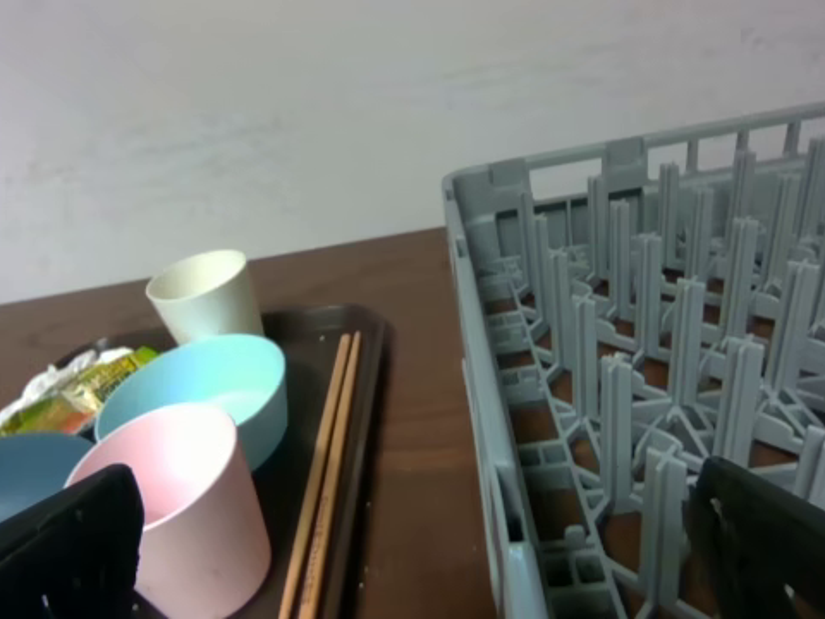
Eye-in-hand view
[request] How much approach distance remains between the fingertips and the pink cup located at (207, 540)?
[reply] 9.3 cm.
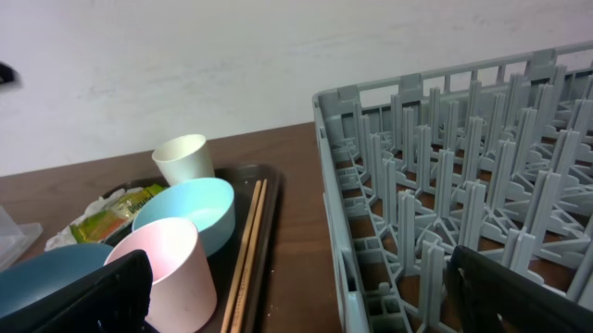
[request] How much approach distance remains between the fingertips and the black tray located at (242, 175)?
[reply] 35.6 cm.
